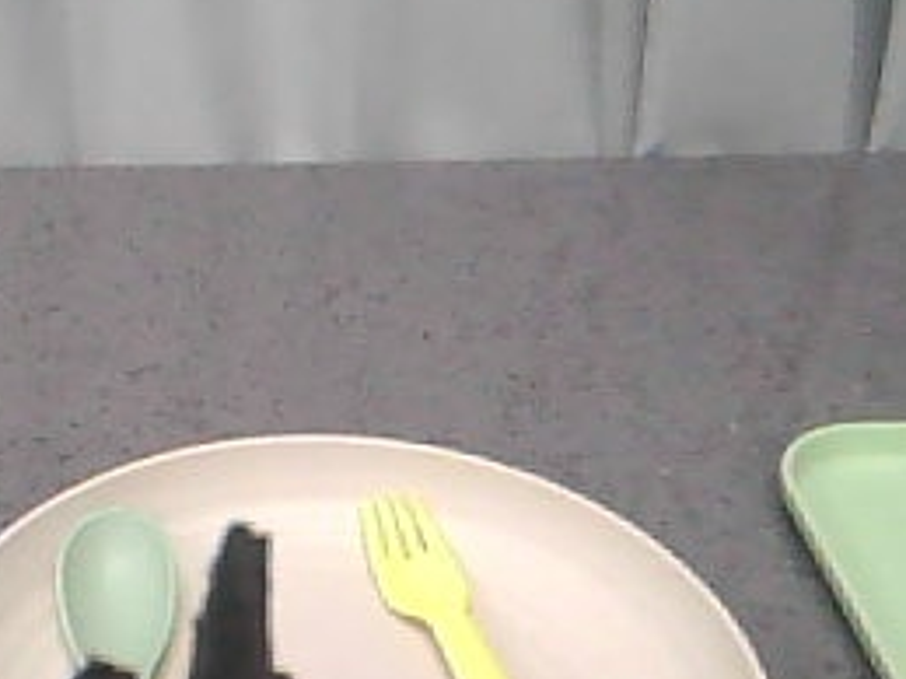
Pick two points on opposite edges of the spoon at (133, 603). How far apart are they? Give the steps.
Physical span ≈ 3.4 cm
Edge pixels: (61, 603), (176, 603)
Apparent span = 176 - 61 = 115 px
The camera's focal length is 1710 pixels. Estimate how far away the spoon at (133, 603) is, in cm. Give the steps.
Distance from the camera = focal length × physical span / apparent span = 1710 × 3.4 / 115 = 50.6 cm
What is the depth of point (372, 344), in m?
0.649
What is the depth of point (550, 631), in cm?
50.0
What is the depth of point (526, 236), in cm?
72.0
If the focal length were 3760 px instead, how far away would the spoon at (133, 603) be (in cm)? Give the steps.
Distance from the camera = focal length × physical span / apparent span = 3760 × 3.4 / 115 = 111.2 cm
